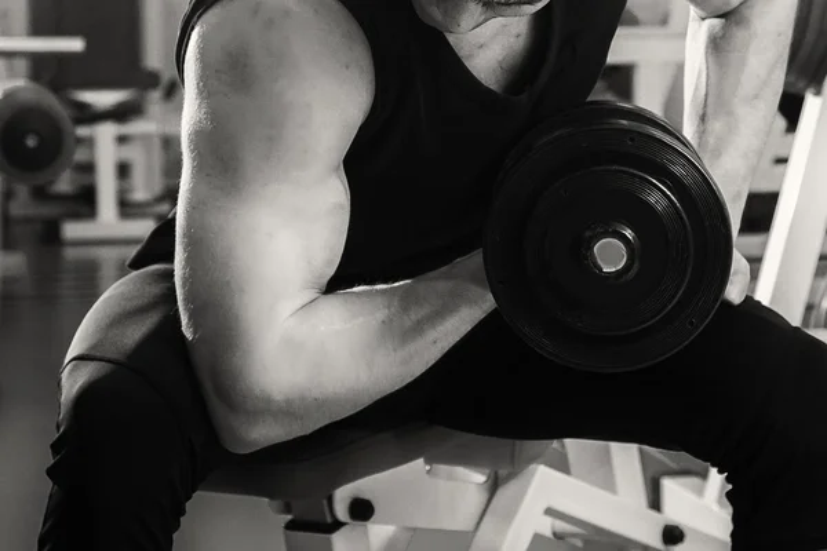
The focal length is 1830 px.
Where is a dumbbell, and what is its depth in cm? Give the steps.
Position in the image: (608, 240)
Edge pixels: (594, 102), (619, 369)
Span in the image = √((619 − 594)² + (369 − 102)²) = 268 px
Actual span ≈ 22.0 cm
Depth = focal length × actual span / span in the image = 1830 × 22.0 / 268 = 150.2 cm
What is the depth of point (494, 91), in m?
1.602
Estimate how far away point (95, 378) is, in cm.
151.2
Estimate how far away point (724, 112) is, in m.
1.771
